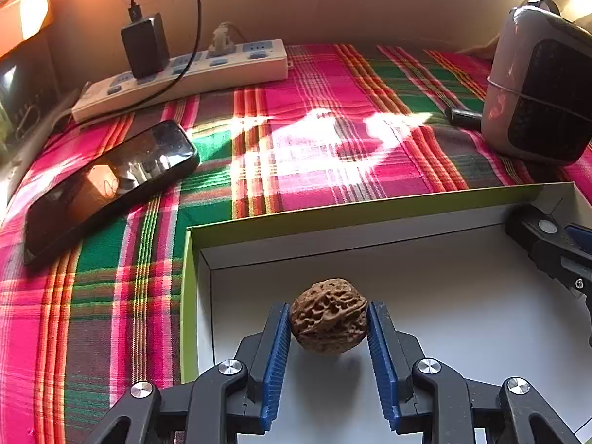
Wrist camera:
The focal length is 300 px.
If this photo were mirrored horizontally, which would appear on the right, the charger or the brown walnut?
the charger
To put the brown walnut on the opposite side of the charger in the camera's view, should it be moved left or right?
left
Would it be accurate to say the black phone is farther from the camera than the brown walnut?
yes
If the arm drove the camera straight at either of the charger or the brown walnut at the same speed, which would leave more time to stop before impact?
the charger
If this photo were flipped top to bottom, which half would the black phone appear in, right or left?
left
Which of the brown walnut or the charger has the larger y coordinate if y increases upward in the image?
the charger
